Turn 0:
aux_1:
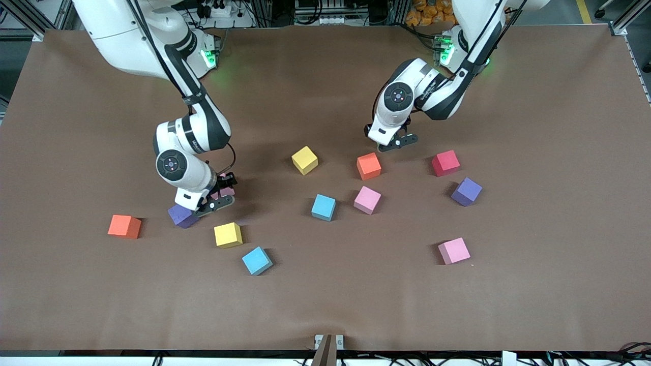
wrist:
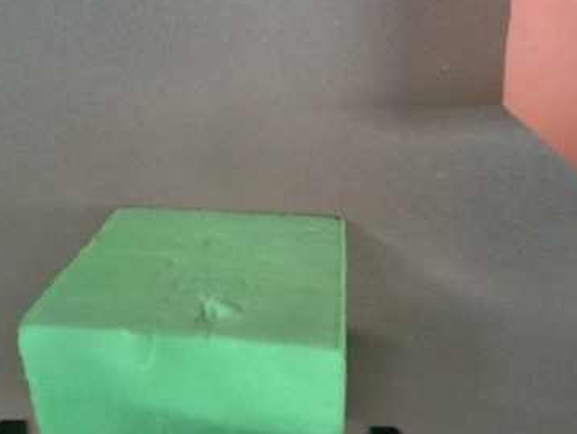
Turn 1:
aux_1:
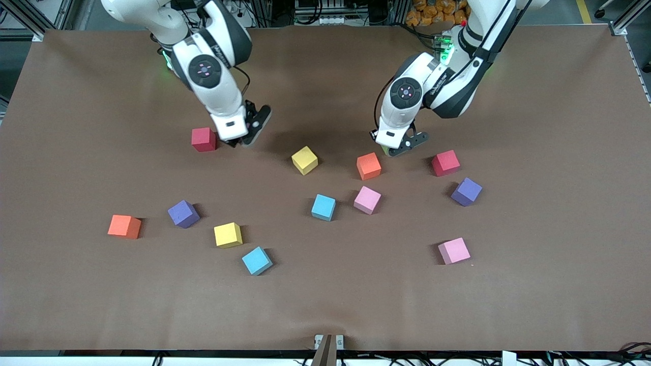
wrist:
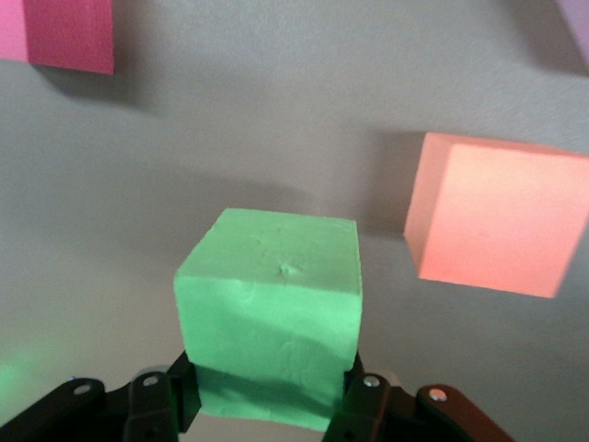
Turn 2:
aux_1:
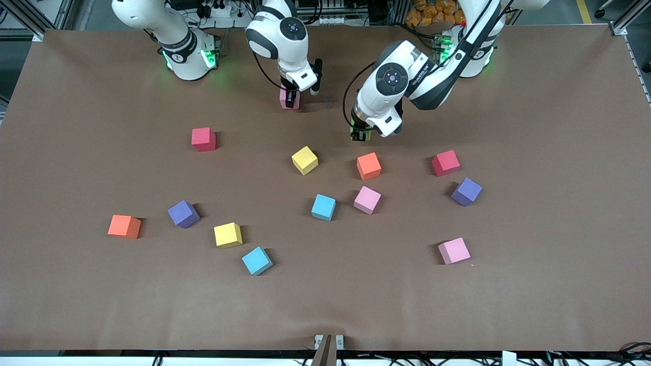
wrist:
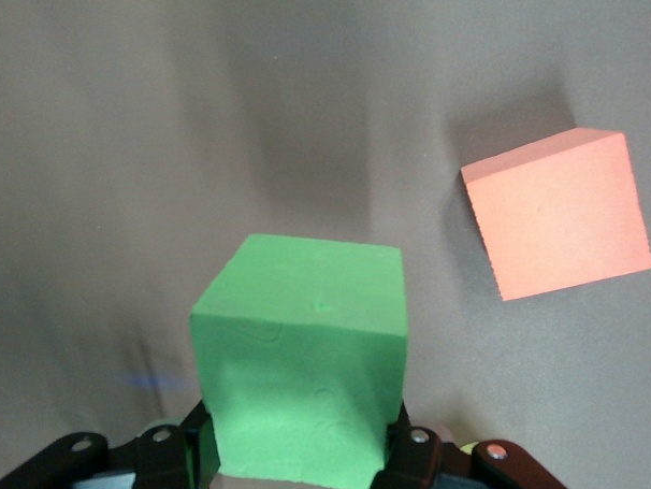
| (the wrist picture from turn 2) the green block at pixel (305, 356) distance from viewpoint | 117 mm |
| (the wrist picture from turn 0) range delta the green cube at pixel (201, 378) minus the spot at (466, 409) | -69 mm |
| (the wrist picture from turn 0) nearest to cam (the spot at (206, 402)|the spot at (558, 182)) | The spot at (206, 402) |
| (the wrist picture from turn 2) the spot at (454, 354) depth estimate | 268 mm |
